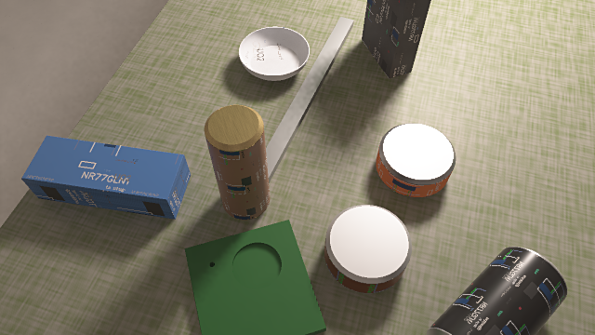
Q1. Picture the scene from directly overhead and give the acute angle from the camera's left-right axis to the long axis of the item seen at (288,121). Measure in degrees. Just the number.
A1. 67

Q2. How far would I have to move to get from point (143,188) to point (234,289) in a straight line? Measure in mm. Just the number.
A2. 141

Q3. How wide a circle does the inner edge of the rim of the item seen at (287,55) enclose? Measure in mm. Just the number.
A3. 91

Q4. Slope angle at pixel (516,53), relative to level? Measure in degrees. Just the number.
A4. 0

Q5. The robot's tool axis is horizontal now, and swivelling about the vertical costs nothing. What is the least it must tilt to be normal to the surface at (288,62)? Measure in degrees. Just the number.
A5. 90

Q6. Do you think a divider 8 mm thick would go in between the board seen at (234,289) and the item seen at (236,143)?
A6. yes

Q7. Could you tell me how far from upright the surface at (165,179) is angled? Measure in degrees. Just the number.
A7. 90

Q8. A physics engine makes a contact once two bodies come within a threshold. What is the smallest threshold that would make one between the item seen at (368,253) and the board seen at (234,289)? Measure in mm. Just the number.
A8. 22

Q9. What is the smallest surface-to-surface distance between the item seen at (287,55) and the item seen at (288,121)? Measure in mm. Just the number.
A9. 10

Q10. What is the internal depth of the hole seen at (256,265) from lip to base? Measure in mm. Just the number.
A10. 4

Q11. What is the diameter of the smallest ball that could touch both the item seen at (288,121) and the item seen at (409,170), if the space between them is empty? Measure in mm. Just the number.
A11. 102

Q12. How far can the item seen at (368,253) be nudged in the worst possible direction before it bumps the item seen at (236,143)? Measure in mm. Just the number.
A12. 74

